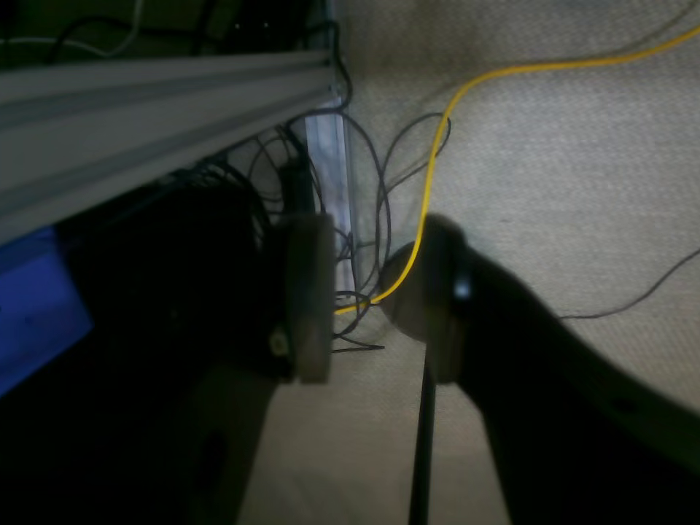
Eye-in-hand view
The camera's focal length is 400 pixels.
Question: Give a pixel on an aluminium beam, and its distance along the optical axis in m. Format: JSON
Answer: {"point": [90, 124], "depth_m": 0.197}

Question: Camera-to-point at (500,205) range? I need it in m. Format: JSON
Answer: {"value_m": 0.636}

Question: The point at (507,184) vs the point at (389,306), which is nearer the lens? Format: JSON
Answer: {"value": "point at (507,184)"}

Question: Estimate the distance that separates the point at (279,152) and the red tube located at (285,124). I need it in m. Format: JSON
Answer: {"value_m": null}

